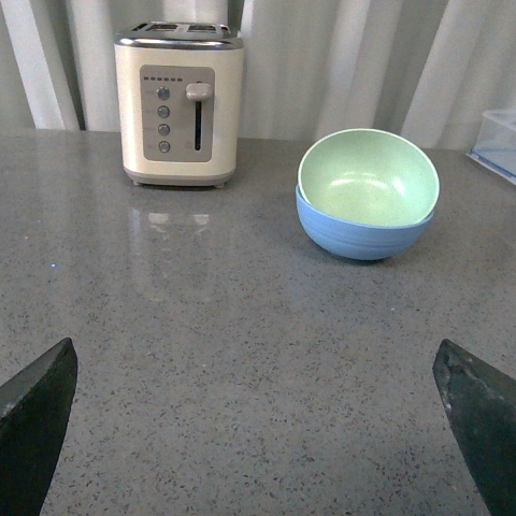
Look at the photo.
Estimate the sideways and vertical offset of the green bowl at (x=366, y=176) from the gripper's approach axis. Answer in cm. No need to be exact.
Right 16 centimeters, down 8 centimeters
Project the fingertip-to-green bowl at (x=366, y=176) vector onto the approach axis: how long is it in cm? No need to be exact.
38 centimeters
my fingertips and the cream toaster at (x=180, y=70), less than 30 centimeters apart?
No
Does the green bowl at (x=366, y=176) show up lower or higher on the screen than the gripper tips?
Higher
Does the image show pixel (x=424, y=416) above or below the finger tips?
Below
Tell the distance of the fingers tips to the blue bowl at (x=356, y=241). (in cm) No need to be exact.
32 centimeters
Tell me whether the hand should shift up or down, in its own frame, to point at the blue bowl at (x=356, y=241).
Down
